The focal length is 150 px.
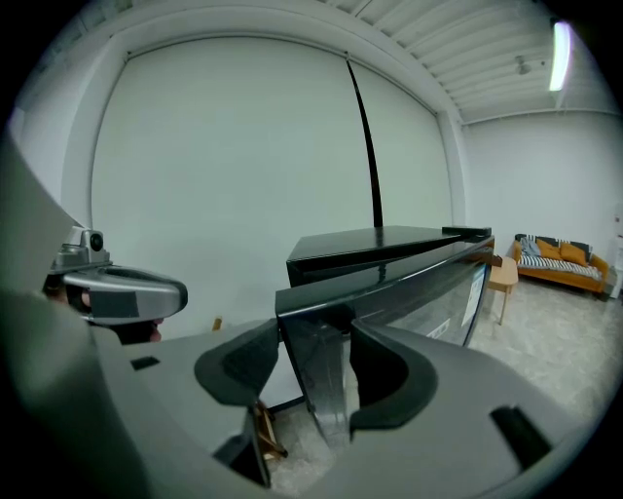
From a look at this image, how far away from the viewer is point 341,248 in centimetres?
24.4

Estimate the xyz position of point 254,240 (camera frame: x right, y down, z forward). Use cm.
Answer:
(-30.1, -4.8, 70.6)

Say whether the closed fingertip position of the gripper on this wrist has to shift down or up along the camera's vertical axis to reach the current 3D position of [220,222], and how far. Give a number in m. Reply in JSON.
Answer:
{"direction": "up", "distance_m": 0.182}

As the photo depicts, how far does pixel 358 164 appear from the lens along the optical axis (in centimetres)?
91.2

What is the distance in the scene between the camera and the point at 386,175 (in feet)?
3.295

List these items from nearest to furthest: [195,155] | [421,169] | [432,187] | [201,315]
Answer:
[195,155]
[201,315]
[421,169]
[432,187]

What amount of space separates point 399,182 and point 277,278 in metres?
1.206

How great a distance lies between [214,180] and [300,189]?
440 millimetres

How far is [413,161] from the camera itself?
115.4cm

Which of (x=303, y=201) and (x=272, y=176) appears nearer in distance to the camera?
(x=272, y=176)

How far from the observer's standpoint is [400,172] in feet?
3.525

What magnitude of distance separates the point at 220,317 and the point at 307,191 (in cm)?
76.0

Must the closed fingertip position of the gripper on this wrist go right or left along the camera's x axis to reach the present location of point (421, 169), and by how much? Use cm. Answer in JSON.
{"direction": "right", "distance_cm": 114.2}

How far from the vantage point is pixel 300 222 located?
79.8 centimetres

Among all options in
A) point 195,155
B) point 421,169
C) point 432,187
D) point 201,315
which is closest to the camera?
point 195,155

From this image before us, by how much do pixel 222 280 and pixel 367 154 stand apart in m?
1.230

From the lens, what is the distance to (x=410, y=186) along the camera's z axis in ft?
3.788

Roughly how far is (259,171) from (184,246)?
1.698ft

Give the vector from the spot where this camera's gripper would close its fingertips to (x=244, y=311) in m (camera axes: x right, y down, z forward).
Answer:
(-0.368, 0.278, 0.607)

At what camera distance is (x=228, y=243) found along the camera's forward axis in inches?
25.70

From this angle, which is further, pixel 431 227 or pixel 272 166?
pixel 431 227

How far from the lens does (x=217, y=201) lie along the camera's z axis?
60.5cm

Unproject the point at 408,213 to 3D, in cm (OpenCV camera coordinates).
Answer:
(84.1, -32.2, 117.1)

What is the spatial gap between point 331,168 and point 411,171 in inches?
35.64

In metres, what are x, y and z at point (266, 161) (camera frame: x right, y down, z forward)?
(-0.249, -0.456, 0.671)

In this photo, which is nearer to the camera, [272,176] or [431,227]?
[272,176]

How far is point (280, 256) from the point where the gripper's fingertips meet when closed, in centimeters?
69.1
